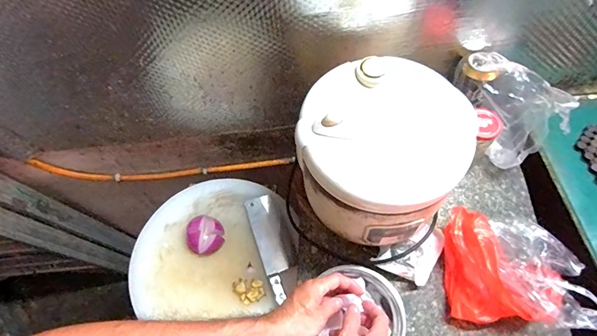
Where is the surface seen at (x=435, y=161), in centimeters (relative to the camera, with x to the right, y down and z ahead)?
(19.3, -0.9, 48.8)

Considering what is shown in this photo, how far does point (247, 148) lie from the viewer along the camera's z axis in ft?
2.861

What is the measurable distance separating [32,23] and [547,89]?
0.866 metres

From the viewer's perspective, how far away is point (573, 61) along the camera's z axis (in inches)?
27.84

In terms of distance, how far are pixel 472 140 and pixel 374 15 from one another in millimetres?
253

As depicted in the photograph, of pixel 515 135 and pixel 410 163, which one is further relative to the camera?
pixel 515 135

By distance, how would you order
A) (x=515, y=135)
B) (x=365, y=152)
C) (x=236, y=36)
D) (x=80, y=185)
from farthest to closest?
(x=80, y=185)
(x=515, y=135)
(x=236, y=36)
(x=365, y=152)

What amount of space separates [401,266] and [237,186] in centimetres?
39.6

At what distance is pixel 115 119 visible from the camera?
0.714 m

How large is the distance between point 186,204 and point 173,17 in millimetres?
400

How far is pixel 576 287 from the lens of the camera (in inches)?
20.69

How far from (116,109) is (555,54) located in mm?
880

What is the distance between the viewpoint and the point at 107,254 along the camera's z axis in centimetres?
117.8

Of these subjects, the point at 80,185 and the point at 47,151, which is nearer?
the point at 47,151

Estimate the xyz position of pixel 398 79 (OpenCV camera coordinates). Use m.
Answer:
(0.152, -0.135, 0.524)

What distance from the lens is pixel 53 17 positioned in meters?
0.514

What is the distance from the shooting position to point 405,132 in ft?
1.637

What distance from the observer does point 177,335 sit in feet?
1.217

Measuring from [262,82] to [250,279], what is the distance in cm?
39.4

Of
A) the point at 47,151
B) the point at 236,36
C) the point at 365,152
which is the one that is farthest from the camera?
the point at 47,151

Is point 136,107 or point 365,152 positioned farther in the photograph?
point 136,107

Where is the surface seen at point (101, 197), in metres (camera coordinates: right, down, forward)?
(-0.586, 0.088, 1.029)

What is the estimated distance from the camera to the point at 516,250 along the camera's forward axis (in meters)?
0.570
